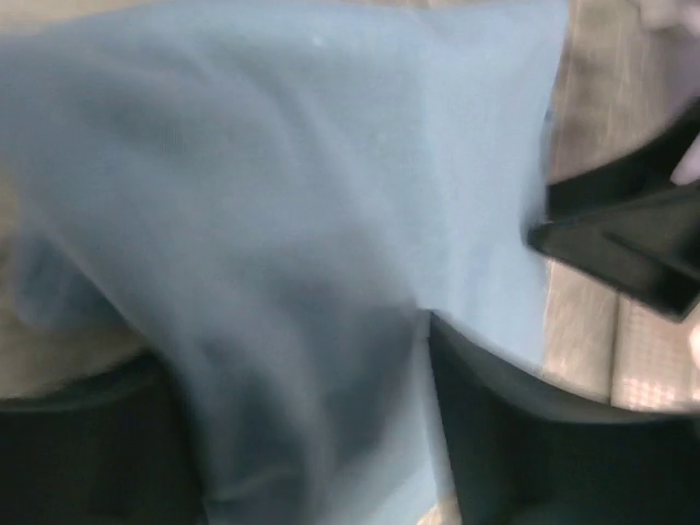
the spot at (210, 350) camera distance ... 4.4 in.
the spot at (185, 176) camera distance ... 4.3 in.
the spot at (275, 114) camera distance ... 4.8 in.
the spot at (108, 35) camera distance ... 3.8 in.
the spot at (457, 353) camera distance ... 4.0 in.
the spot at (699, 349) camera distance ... 17.1 in.
